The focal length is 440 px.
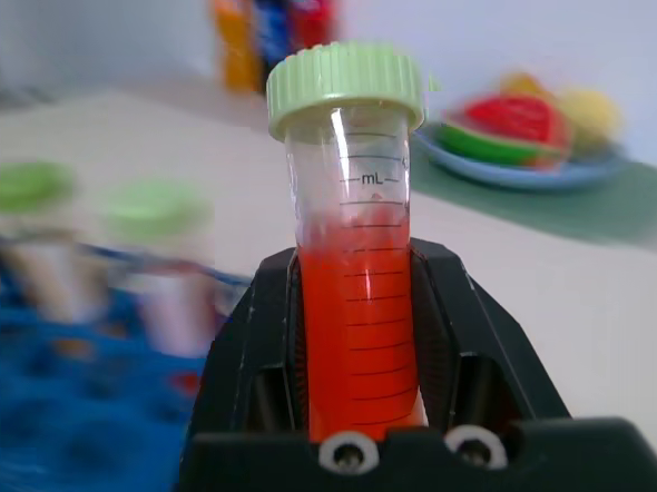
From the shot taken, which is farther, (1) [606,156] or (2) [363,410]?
(1) [606,156]

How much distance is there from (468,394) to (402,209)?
0.039 metres

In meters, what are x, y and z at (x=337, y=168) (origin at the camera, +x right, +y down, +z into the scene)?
(0.002, -0.015, 0.086)

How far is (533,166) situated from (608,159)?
0.080 meters

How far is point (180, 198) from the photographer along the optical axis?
15.9 centimetres

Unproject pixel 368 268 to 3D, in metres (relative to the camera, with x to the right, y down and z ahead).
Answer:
(0.008, 0.005, 0.088)

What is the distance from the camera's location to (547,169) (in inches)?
15.76

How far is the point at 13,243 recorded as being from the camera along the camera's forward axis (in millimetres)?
177

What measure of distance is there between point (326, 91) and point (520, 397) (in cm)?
6.0

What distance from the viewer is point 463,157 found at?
428 mm

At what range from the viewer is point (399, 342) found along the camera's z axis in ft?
0.298

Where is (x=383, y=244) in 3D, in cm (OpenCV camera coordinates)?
(1.1, 0.0, 8.9)

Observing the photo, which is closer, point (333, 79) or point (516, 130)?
point (333, 79)

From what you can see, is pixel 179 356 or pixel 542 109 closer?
pixel 179 356

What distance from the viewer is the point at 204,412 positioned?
0.201 ft

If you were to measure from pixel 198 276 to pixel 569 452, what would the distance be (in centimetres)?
15.2

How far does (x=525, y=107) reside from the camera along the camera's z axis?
17.46 inches

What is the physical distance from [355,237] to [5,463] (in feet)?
0.529

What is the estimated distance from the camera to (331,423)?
0.304 feet

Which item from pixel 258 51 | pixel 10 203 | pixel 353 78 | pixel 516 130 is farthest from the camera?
pixel 258 51

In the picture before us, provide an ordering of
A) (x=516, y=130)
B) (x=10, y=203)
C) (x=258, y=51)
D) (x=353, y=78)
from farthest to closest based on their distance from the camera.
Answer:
(x=258, y=51) > (x=516, y=130) > (x=10, y=203) > (x=353, y=78)

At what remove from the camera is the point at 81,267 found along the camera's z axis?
0.661ft

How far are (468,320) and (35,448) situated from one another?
0.171 meters
